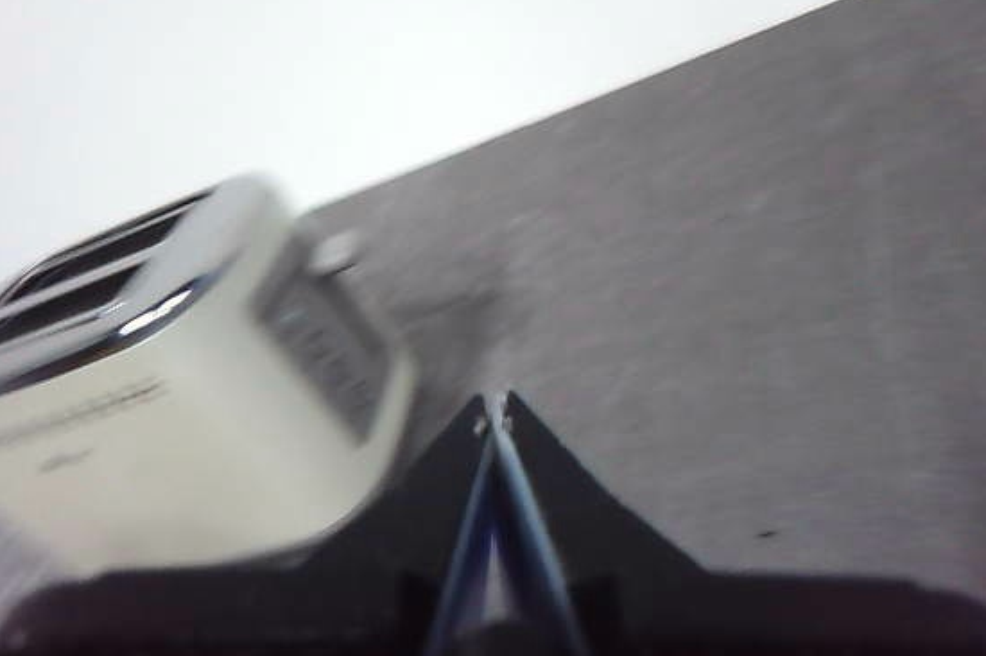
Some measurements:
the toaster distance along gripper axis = 232 mm
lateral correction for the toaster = left
